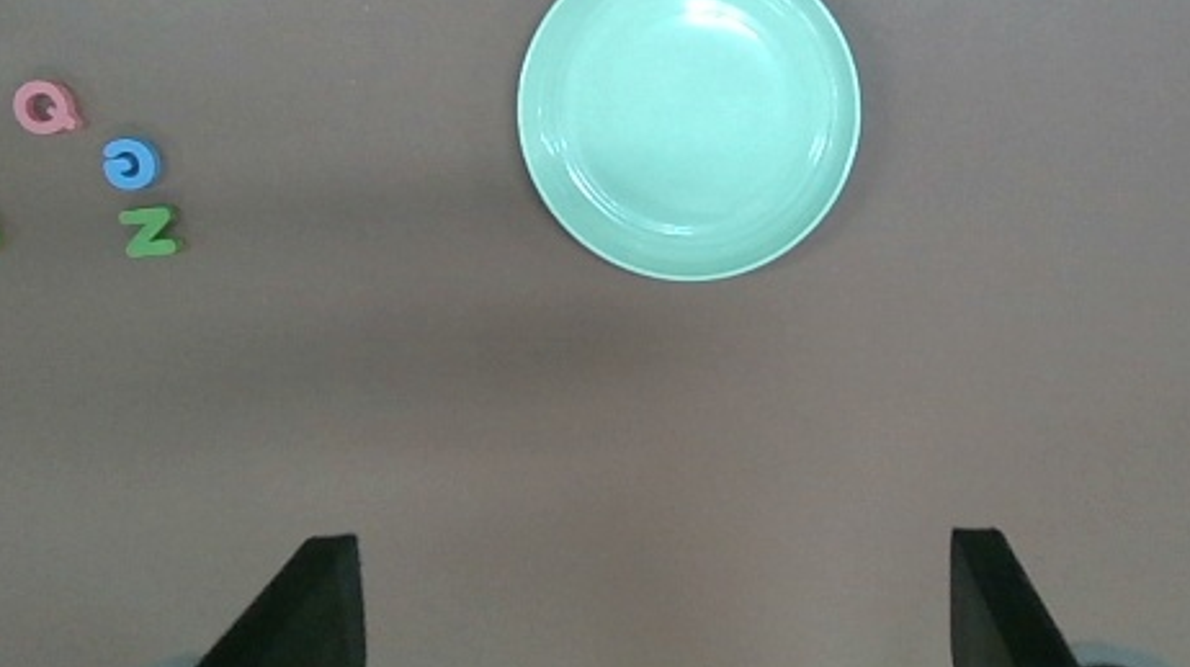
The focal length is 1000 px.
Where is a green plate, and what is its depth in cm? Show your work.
Position in the image: (691, 81)
Endpoints: (519, 110), (859, 110)
Span in the image = 859 − 519 = 340 px
Physical span ≈ 19.7 cm
Distance from the camera = focal length × physical span ÷ span in the image = 1000 × 19.7 ÷ 340 = 57.9 cm
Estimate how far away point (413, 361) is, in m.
0.627
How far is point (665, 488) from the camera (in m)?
0.640
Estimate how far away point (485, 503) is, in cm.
64.3
